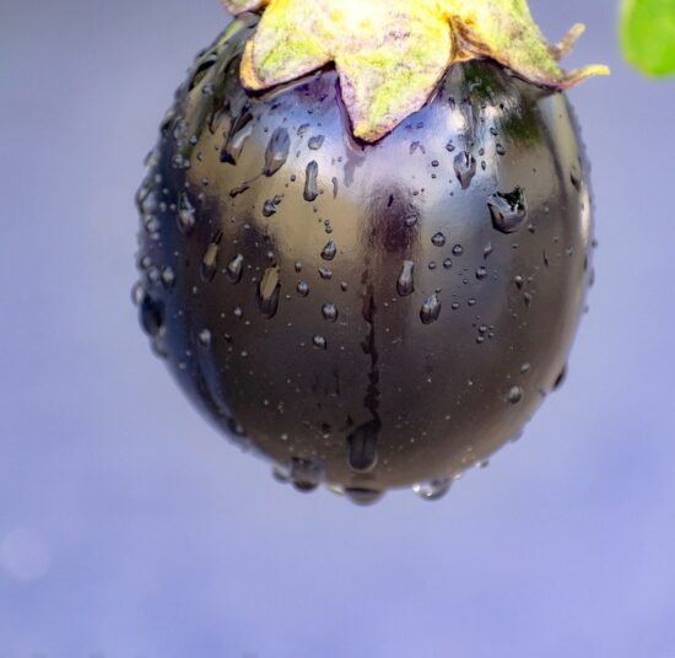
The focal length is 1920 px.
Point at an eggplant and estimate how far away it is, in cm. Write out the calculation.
Location: (366, 268)
Edge pixels: (141, 231), (583, 305)
Span in the image = sqrt((583 - 141)^2 + (305 - 231)^2) = 448 px
Real span ≈ 7.5 cm
Depth = focal length * real span / span in the image = 1920 * 7.5 / 448 = 32.1 cm
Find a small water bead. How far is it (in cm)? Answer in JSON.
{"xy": [269, 292], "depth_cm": 31.7}
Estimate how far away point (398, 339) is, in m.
0.316
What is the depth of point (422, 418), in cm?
32.6
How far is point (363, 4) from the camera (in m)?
0.311
